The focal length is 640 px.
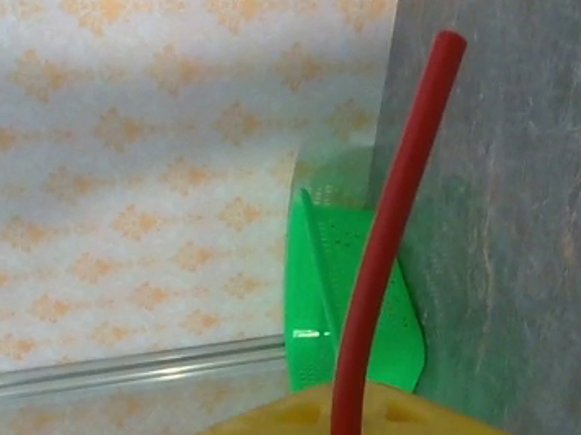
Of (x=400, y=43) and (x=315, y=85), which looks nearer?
(x=400, y=43)

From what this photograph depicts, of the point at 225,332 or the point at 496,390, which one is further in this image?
the point at 225,332

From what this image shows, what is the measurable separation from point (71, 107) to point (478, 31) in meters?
0.41

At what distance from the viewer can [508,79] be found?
407 mm

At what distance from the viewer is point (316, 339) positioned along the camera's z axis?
0.95m

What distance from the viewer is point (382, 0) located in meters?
0.61

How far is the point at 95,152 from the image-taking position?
69.9cm

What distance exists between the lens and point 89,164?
0.71 m

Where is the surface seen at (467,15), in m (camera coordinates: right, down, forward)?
(0.132, -0.151, 0.459)

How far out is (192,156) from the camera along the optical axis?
722 millimetres

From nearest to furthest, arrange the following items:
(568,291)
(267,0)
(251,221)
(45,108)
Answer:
(568,291) → (267,0) → (45,108) → (251,221)

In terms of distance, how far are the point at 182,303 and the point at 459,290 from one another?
0.48m

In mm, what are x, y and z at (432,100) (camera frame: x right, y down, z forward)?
(15, -12, 65)

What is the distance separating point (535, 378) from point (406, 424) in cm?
37.9

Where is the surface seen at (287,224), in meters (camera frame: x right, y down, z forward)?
(-0.002, 0.008, 0.832)

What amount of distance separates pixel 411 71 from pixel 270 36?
5.63 inches

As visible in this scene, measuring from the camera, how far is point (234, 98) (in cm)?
67.4

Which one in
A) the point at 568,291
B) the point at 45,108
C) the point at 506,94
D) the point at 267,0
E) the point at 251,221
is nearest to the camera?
the point at 568,291

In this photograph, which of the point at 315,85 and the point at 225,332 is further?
the point at 225,332

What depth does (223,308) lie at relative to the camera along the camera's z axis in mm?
939

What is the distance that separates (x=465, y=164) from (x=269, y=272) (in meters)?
0.45

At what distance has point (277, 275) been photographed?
90.2 centimetres

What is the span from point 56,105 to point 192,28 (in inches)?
6.24
